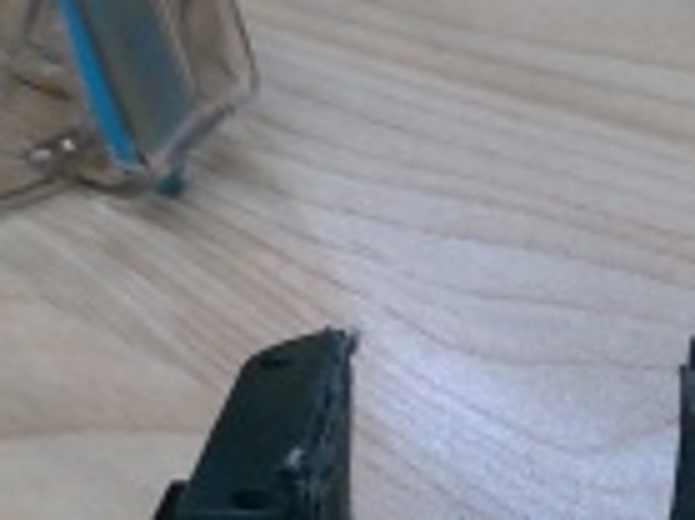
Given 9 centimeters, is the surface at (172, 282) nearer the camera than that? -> No.
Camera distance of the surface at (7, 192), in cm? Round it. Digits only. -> 18
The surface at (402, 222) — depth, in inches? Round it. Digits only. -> 6
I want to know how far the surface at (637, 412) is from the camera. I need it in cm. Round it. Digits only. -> 14
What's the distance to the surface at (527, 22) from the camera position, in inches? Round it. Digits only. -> 7
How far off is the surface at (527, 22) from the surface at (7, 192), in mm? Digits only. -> 90
